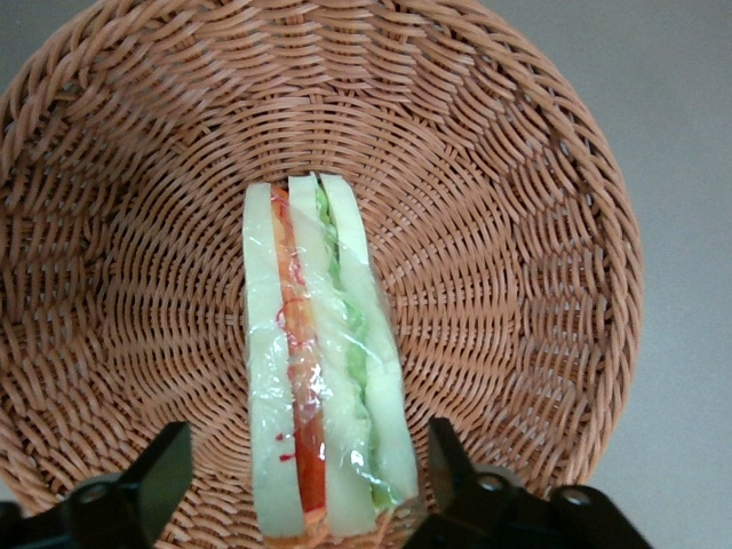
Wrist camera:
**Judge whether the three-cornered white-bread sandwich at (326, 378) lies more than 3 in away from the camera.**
yes

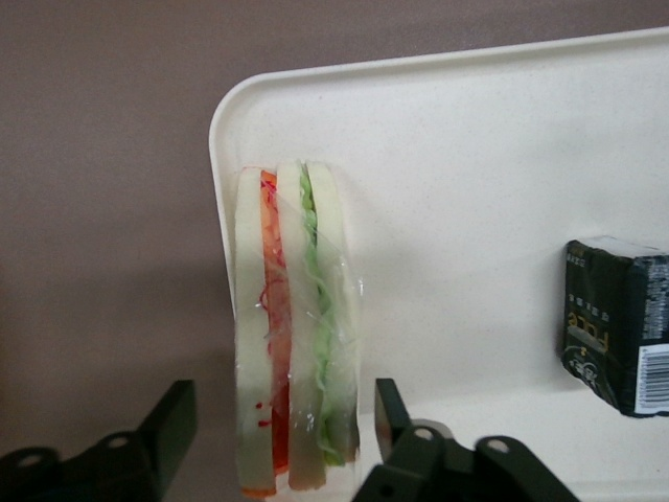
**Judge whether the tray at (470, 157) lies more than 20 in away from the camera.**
no

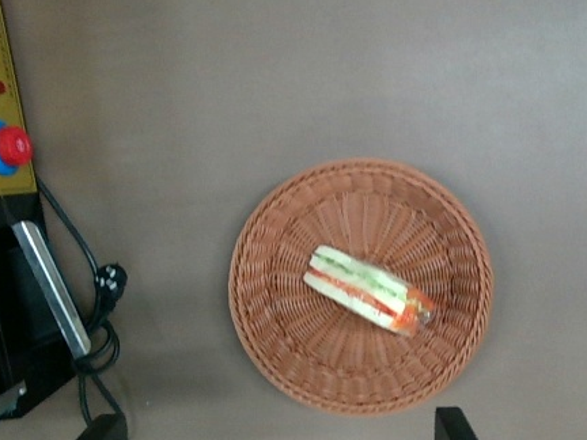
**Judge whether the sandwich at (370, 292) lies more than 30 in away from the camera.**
no

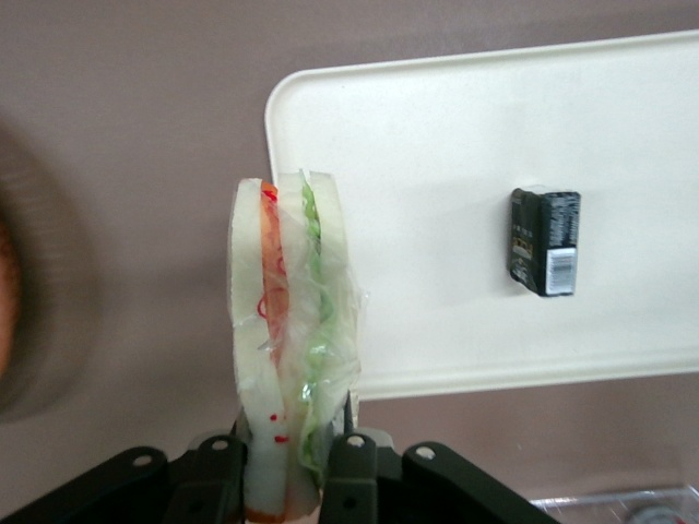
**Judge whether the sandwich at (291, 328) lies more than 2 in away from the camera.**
yes

